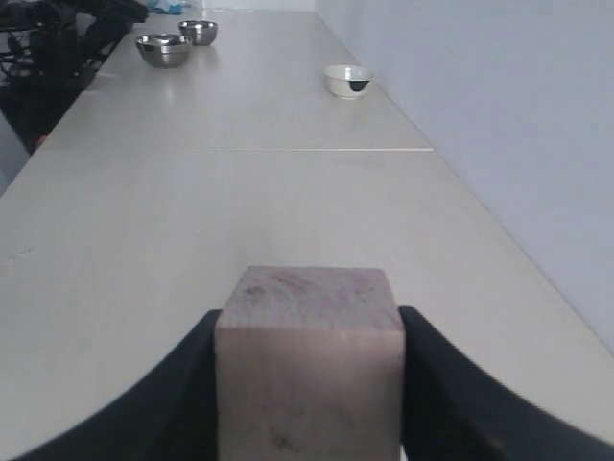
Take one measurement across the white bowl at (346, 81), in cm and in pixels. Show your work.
Real span ≈ 10.5 cm
Opposite edges: (326, 82), (369, 82)
Span in the image = 369 − 326 = 43 px
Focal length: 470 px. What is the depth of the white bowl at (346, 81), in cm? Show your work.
Depth = focal length × real span / span in the image = 470 × 10.5 / 43 = 114.8 cm
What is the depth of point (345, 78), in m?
1.136
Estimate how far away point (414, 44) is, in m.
1.020
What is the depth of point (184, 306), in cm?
51.4
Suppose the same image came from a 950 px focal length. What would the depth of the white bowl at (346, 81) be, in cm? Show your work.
Depth = focal length × real span / span in the image = 950 × 10.5 / 43 = 232.0 cm
